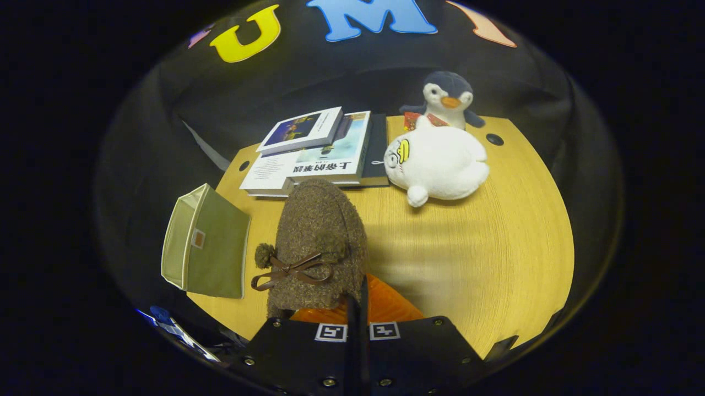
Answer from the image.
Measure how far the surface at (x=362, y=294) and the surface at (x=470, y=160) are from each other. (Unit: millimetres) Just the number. 275
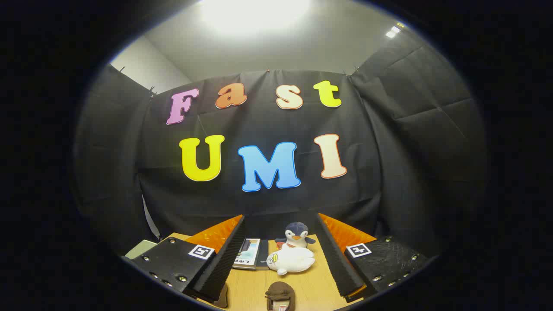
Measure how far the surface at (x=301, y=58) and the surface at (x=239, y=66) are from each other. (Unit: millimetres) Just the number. 1214
